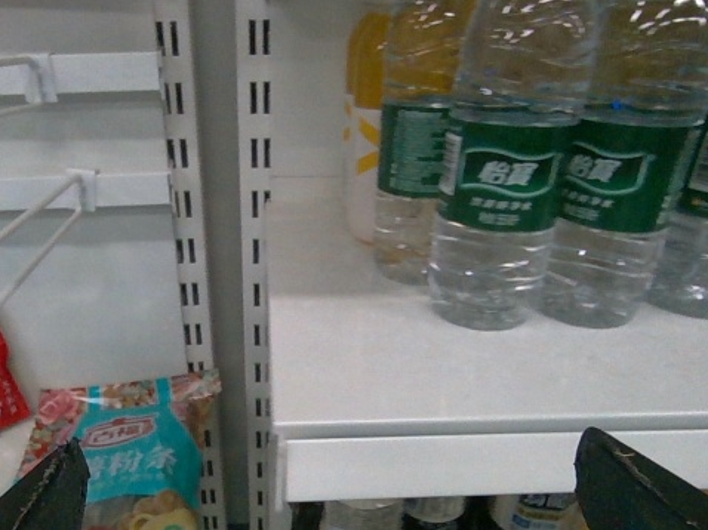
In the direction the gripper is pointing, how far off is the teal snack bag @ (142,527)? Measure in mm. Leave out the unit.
252
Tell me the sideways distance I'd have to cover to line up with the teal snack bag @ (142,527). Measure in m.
0.113 left
